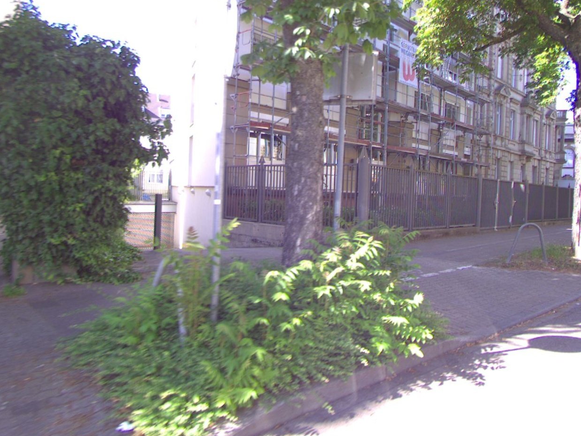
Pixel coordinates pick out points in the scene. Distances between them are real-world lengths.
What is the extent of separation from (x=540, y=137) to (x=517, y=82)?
6907 millimetres

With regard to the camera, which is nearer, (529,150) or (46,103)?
(46,103)

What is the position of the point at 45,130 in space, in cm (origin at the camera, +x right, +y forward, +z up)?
(-274, 503, 94)

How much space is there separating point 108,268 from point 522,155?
38519 millimetres

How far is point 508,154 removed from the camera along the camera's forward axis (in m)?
35.6

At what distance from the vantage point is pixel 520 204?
67.6 ft

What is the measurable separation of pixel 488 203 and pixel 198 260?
13.1 m

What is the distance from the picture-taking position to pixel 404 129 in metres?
24.6

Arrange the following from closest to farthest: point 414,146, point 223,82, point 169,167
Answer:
point 223,82 → point 414,146 → point 169,167

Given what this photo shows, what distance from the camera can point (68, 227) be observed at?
234 inches

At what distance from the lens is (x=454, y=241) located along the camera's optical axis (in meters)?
13.4

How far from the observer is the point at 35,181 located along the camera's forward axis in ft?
18.0

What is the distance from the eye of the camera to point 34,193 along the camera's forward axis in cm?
555

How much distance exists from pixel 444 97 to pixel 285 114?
44.9 ft

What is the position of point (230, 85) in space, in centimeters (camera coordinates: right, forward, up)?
(-48, 365, 101)

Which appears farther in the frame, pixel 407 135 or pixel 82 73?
pixel 407 135

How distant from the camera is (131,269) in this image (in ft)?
22.3

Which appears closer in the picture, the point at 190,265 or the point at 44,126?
the point at 44,126

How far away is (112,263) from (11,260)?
133 centimetres

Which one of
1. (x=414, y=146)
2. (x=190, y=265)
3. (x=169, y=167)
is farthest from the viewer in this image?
(x=169, y=167)

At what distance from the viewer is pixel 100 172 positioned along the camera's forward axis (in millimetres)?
5953

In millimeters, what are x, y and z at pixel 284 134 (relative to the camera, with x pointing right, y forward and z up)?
(-266, 18139, 3162)

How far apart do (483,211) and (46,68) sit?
15.8m
